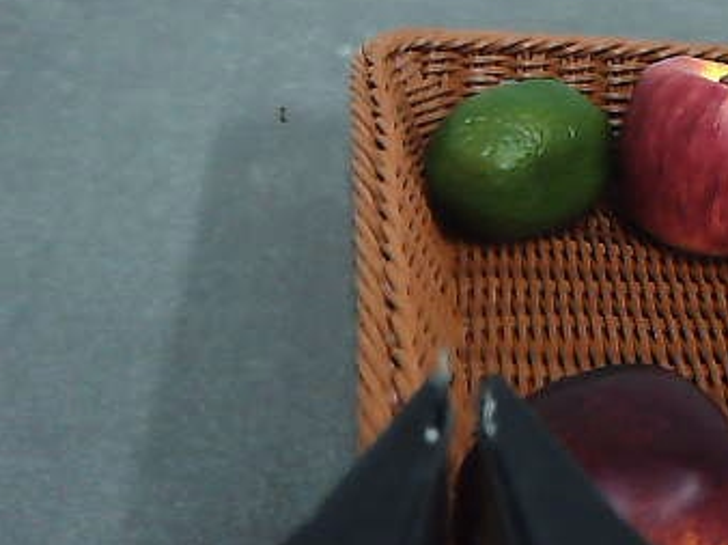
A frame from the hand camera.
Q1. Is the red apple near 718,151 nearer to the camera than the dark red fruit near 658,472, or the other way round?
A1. the dark red fruit

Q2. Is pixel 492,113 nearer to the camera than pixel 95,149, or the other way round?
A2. pixel 492,113

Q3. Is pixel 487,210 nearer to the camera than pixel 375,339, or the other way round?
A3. pixel 375,339

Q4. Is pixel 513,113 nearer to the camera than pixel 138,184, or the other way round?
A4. pixel 513,113

